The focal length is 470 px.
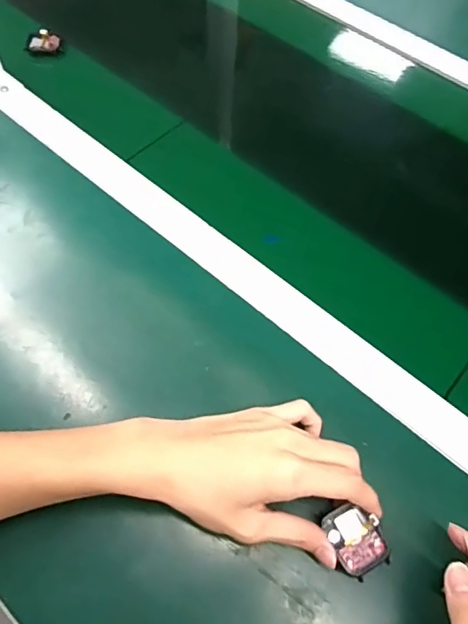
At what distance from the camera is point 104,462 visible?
1.075 ft

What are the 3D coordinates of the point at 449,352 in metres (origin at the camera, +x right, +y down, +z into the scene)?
(0.198, 0.038, 0.432)

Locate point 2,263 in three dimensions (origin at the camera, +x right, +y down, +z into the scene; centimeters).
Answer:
(-34.2, -7.1, 69.6)

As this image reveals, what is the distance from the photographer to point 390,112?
130.1 cm

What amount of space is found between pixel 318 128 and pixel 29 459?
4.393ft

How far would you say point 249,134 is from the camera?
59.87 inches

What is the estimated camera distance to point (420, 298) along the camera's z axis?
46.0 cm

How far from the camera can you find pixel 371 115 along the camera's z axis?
1339 mm

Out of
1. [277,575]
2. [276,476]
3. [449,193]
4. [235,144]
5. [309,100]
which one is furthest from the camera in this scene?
[235,144]

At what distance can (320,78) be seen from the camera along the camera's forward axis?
1346 millimetres

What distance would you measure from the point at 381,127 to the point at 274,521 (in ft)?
4.16

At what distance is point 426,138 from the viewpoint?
1261 millimetres

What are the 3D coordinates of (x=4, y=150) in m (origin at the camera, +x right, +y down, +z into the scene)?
(-0.305, -0.215, 0.627)

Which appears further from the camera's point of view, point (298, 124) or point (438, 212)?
point (298, 124)

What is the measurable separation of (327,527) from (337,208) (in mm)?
1281

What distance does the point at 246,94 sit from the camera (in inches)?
57.26

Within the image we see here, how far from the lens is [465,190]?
1.22 metres

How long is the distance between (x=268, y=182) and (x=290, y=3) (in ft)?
1.55

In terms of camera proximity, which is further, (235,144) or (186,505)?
(235,144)

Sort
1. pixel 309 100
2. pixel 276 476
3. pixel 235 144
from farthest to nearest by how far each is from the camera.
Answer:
pixel 235 144, pixel 309 100, pixel 276 476

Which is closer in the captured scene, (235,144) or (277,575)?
(277,575)

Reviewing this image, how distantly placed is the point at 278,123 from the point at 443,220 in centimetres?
57.6

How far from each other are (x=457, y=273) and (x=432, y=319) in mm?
900
